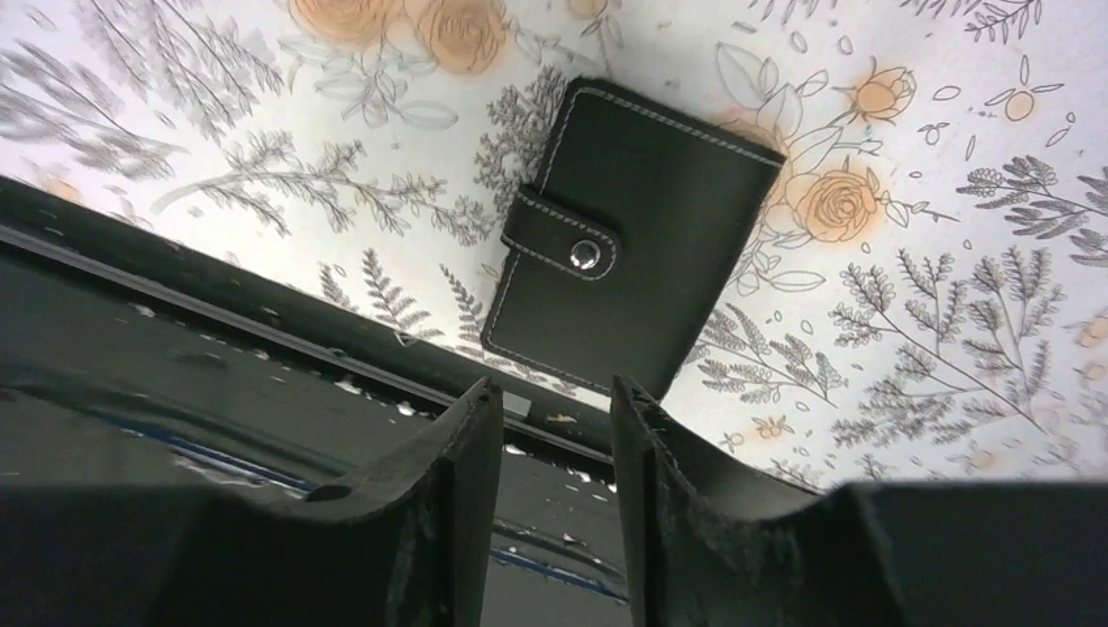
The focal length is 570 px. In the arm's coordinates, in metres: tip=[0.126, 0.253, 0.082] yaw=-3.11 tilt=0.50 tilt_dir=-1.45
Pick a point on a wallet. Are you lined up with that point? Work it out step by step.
Wallet: pixel (633, 216)
Going straight down, the gripper lands at: (566, 309)
Gap right in the image ~ 0.023 m
Gap up in the image ~ 0.034 m
Image right, in the arm's axes = (cos(yaw), sin(yaw)) = (cos(-3.11), sin(-3.11)) = (-1.000, -0.032)
Image up, in the arm's axes = (-sin(yaw), cos(yaw)) = (0.032, -1.000)
Move = gap right * image right + gap up * image up = 0.023 * (-1.000, -0.032) + 0.034 * (0.032, -1.000) = (-0.022, -0.035) m
Target = tip + move = (0.126, 0.253) + (-0.022, -0.035) = (0.104, 0.218) m
Length of the move = sqrt((-0.022)**2 + (-0.035)**2) = 0.041 m
Lined up (within 0.02 m)? 0.041 >= 0.02, so no
